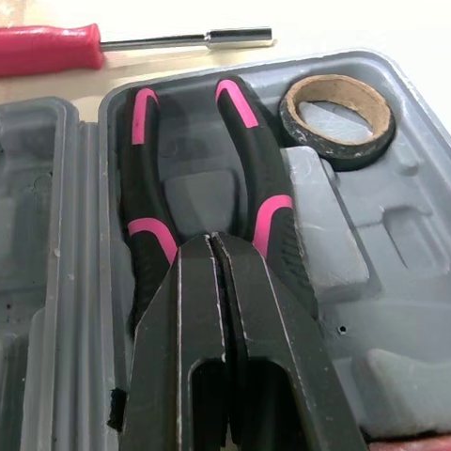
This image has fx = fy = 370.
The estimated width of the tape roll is four centimetres.
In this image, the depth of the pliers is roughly twelve centimetres.
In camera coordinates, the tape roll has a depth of thirteen centimetres.
